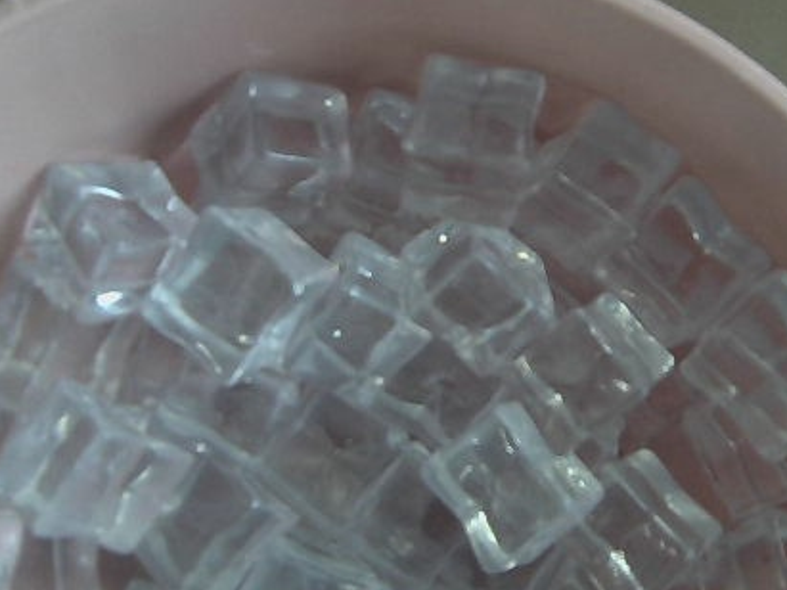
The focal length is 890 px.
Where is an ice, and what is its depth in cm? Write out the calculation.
Location: (470, 142)
Edge pixels: (457, 217), (481, 66)
Apparent size = sqrt((481 - 457)**2 + (217 - 66)**2) = 153 px
Real size ~ 2.8 cm
Distance = focal length * real size / apparent size = 890 * 2.8 / 153 = 16.3 cm
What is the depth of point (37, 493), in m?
0.158
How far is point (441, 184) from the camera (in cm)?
16.2
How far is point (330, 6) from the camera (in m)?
0.139
